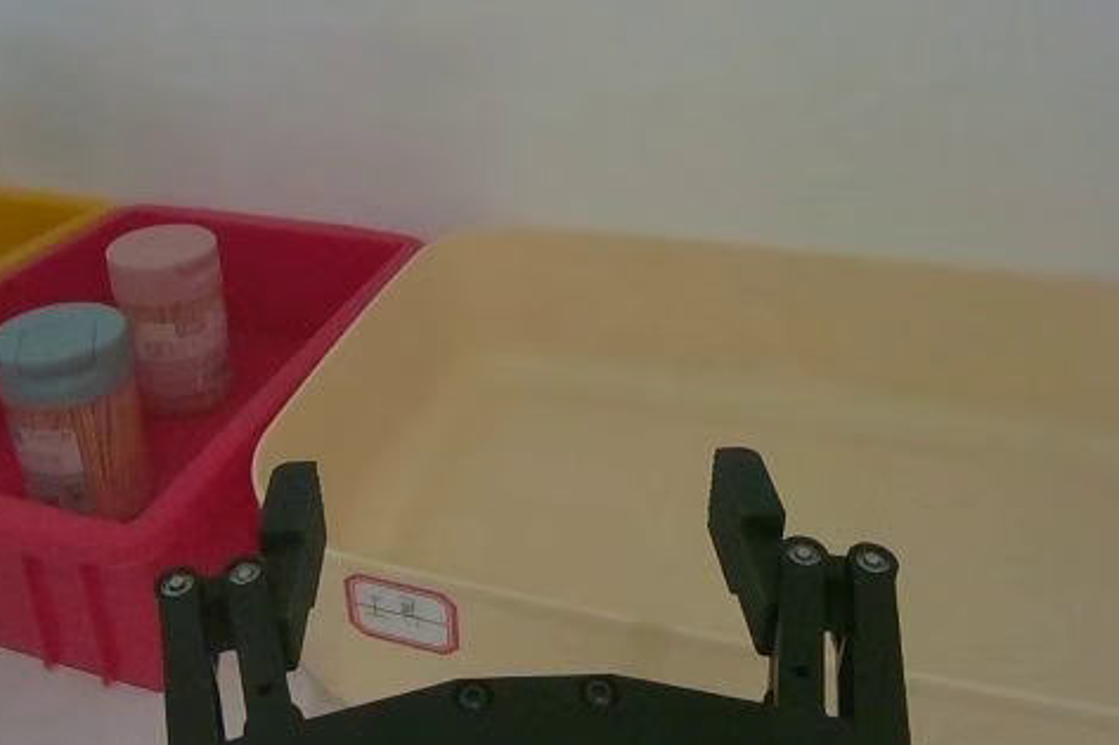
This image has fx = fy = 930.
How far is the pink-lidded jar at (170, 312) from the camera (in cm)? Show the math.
Real size: about 8.9 cm
Endpoints: (158, 225), (185, 412)
Size in pixels = sqrt((185 - 158)^2 + (412 - 225)^2) = 189 px
Distance = focal length * real size / size in pixels = 930 * 8.9 / 189 = 43.8 cm
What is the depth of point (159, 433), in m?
0.43
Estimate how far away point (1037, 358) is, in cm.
41.7
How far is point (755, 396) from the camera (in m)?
0.45
